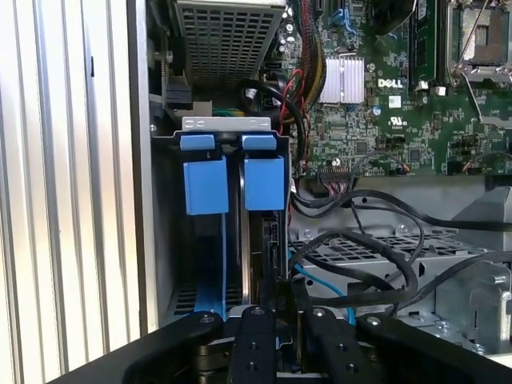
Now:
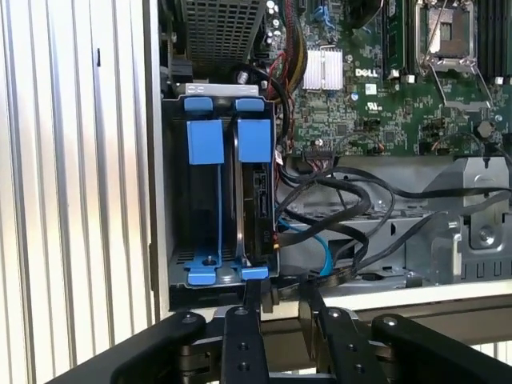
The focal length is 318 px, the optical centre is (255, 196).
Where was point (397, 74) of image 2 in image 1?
[425, 86]
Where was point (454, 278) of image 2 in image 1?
[500, 343]
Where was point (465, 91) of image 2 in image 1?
[501, 103]
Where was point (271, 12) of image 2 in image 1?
[284, 16]
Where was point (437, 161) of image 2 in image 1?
[467, 180]
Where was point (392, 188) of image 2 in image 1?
[417, 213]
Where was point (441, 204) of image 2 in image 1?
[475, 236]
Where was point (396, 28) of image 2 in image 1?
[426, 33]
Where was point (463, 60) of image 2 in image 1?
[501, 68]
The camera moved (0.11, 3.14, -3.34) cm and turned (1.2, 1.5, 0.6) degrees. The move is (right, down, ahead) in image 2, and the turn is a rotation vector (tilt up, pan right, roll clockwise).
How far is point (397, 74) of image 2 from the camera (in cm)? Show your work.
Same point in image 1: (425, 86)
Lens distortion: small
With the camera's turn undone = (425, 86) rotated by (-1.2, -1.5, -0.6) degrees = (412, 93)
Disparity in y = 93 - 74 = 19 px
Pixels from centre = 93 - 196 = -103 px
Depth = (focal length * move down - pixels from centre * move ahead) / disparity = (318 * 3.14 - (-103) * (-3.34)) / 19 = (998.52 - 344.02) / 19 = 654.5 / 19 = 34.4 cm
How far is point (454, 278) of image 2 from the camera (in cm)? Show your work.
Same point in image 1: (500, 343)
Lens distortion: small
With the camera's turn undone = (500, 343) rotated by (-1.2, -1.5, -0.6) degrees = (491, 346)
Disparity in y = 346 - 278 = 68 px
Pixels from centre = 346 - 196 = 150 px
Depth = (focal length * move down - pixels from centre * move ahead) / disparity = (318 * 3.14 - 150 * (-3.34)) / 68 = (998.52 - (-501)) / 68 = 1499.52 / 68 = 22.1 cm
